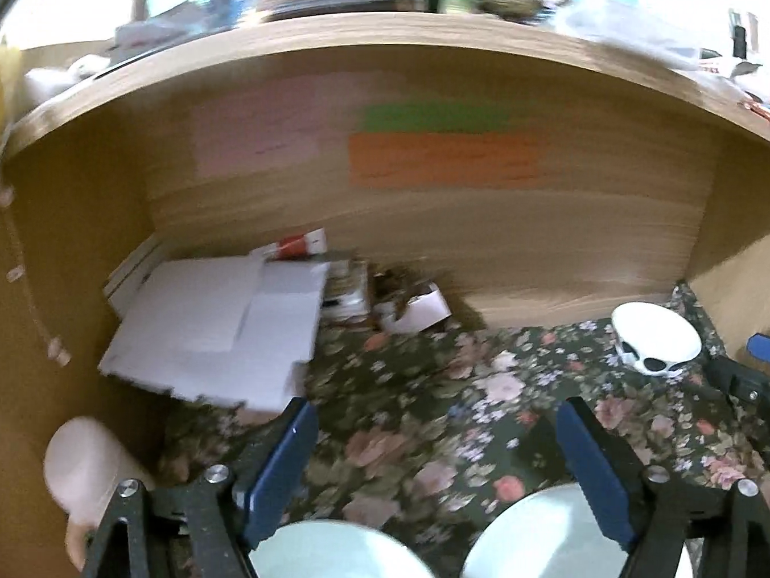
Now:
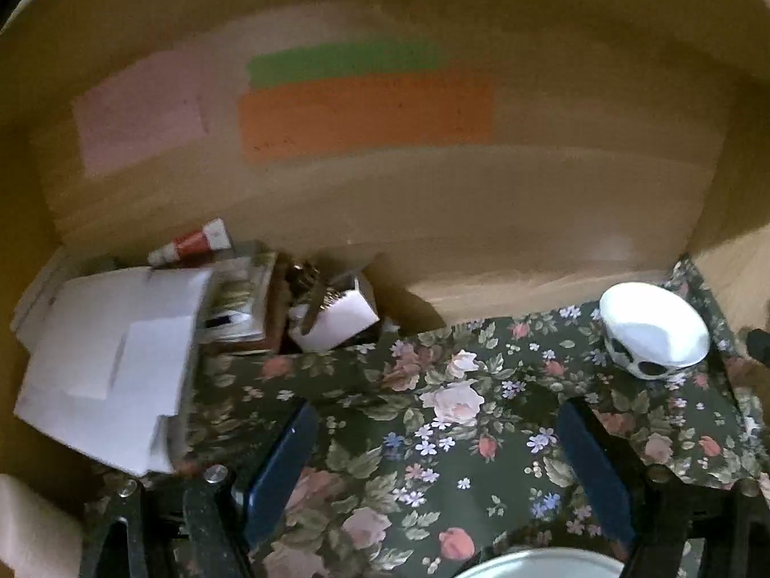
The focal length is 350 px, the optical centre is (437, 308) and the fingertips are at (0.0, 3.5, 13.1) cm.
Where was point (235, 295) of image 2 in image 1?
[341, 286]
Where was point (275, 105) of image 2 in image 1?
[380, 146]
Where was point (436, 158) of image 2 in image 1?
[496, 198]
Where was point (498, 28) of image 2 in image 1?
[546, 103]
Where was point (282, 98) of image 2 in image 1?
[386, 142]
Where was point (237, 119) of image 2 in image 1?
[347, 152]
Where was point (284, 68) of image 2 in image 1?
[390, 120]
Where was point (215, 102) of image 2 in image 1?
[330, 136]
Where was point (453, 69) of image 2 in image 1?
[513, 133]
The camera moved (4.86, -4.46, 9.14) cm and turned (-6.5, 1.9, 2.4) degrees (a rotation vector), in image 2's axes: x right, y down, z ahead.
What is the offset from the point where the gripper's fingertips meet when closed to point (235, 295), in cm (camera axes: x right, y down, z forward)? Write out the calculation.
Match in image 1: (341, 286)
Lens distortion: too large to triangulate
Estimated depth ~ 23.2 cm
Right of the camera ~ -15.1 cm
Down from the camera ~ -1.0 cm
From the fingertips = (right, down, depth) - fingertips = (-15.1, -1.0, 23.2) - (0.0, 3.5, 13.1) = (-15.1, -4.5, 10.1) cm
Is that point where the fingertips would close? no
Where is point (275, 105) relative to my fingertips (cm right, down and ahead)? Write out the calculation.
Match in image 1: (380, 146)
Lens distortion: too large to triangulate
Estimated depth ~ 21.5 cm
Right of the camera ~ -12.4 cm
Down from the camera ~ -15.6 cm
From the fingertips = (right, down, depth) - fingertips = (-12.4, -15.6, 21.5) - (0.0, 3.5, 13.1) = (-12.4, -19.1, 8.4) cm
Is that point where the fingertips would close? no
